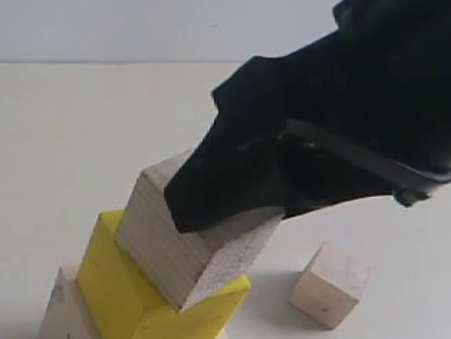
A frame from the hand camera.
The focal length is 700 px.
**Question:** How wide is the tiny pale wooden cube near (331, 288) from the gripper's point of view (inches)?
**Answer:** Probably around 1.7in.

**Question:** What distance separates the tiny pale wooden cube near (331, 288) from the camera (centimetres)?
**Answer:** It's roughly 50.7cm from the lens.

